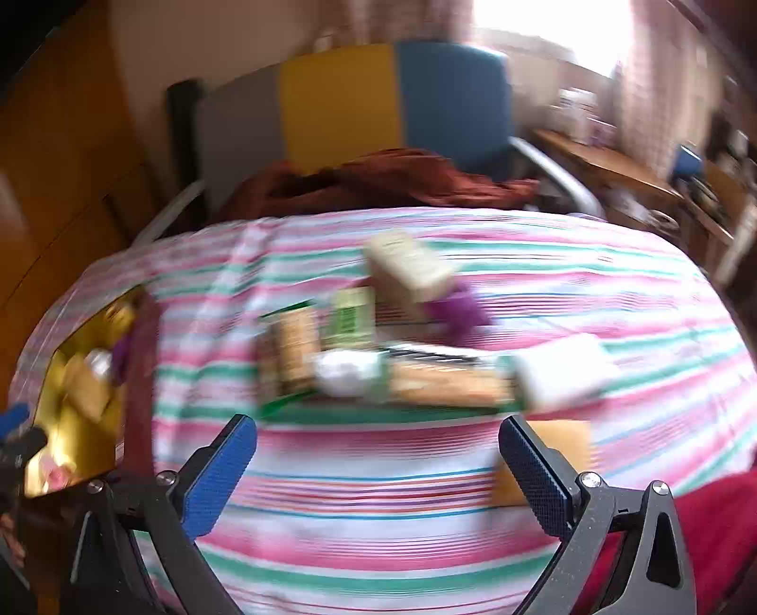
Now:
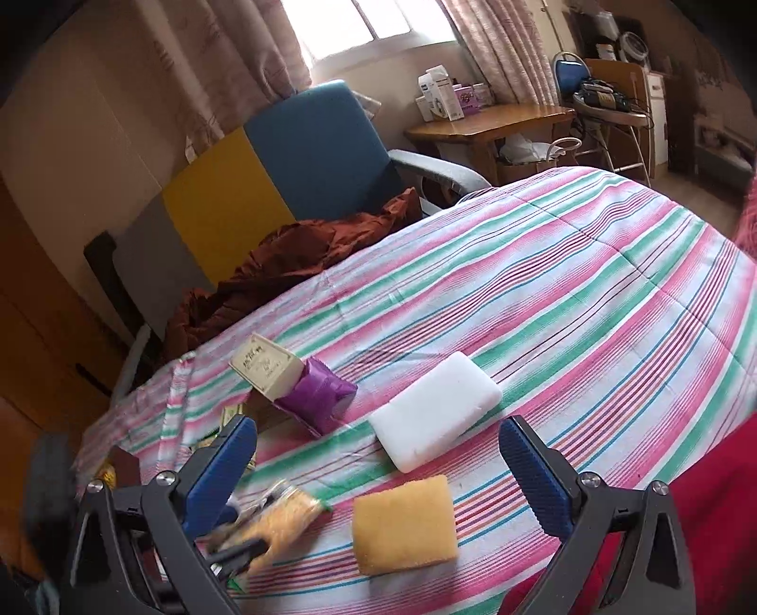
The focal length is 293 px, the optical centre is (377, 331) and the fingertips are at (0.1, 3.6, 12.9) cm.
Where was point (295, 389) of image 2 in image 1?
[449, 298]
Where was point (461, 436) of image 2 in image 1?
[582, 400]
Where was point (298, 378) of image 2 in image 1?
[452, 290]
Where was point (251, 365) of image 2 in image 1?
[395, 256]
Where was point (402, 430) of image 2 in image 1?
[546, 375]
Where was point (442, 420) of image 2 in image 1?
[579, 379]
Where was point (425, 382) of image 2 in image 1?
[567, 344]
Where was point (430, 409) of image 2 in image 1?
[570, 367]
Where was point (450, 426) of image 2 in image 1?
[584, 386]
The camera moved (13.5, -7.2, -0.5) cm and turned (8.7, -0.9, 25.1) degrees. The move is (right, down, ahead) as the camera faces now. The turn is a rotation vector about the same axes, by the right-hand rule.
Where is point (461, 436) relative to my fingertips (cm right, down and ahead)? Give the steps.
Same point in image 1: (582, 400)
Lens distortion: too large to triangulate
Estimated depth: about 20.7 cm
Right of the camera: about 6.4 cm
Down from the camera: about 8.0 cm
From the fingertips = (right, down, depth) - fingertips = (6.4, 8.0, 20.7) - (0.1, 3.6, 12.9) = (6.3, 4.4, 7.8) cm
Would closing now pinch that exact spot? no
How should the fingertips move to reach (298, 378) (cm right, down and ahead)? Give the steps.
Same point in image 1: (452, 290)
Lens distortion: small
With the camera's turn undone = (452, 290) rotated by (-8.7, 0.9, -25.1) degrees = (441, 305)
Shift in x = 441 - 298 = 143 px
Pixels from centre = 441 - 377 = 64 px
Depth = (focal length * move right - pixels from centre * move ahead) / shift = (293 * 13.5 - 64 * (-0.5)) / 143 = (3955.5 - (-32)) / 143 = 3987.5 / 143 = 27.9 cm
Right of the camera: about -7.8 cm
Down from the camera: about 4.6 cm
From the fingertips = (right, down, depth) - fingertips = (-7.8, 4.6, 27.9) - (0.1, 3.6, 12.9) = (-7.9, 1.0, 15.0) cm
Would closing now pinch that exact spot? no
